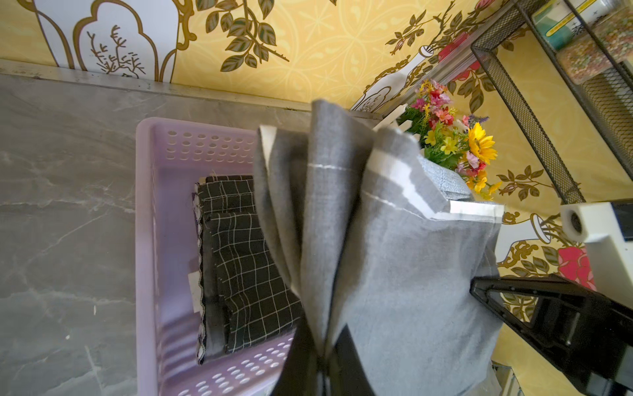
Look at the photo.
In this image, the depth of the spot at pixel (576, 131) is roughly 45.0 centimetres.
From the lens, the spot at pixel (291, 62) is about 41.3 centimetres away.
In the comparison between the spot at pixel (490, 107) and the spot at pixel (579, 379), the closer to the camera is the spot at pixel (579, 379).
The spot at pixel (503, 234) is at a depth of 56.1 centimetres.
Of the spot at pixel (553, 204) and the spot at pixel (203, 41), the more distant from the viewpoint is the spot at pixel (553, 204).
